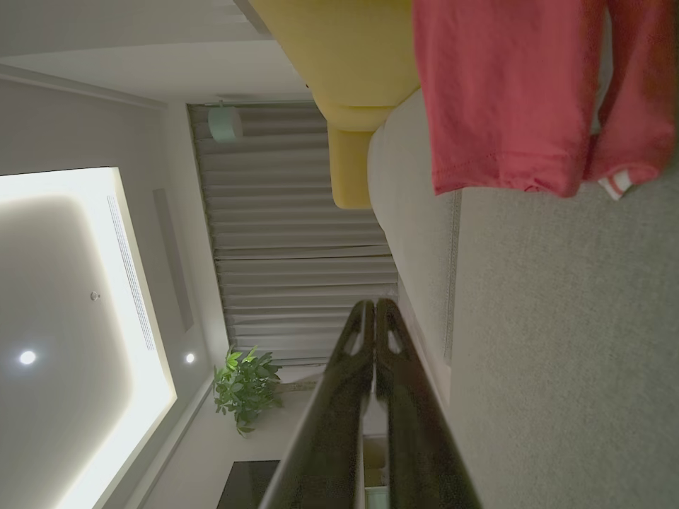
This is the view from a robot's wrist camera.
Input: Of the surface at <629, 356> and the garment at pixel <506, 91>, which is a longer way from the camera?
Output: The garment at pixel <506, 91>
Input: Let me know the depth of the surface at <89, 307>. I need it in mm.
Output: 2698 millimetres
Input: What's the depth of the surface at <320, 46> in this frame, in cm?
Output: 66.8 centimetres
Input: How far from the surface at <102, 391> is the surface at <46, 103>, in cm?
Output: 203.8 centimetres
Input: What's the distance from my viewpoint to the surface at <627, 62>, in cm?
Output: 11.9 centimetres
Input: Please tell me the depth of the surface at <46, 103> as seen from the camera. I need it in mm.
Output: 2265 millimetres
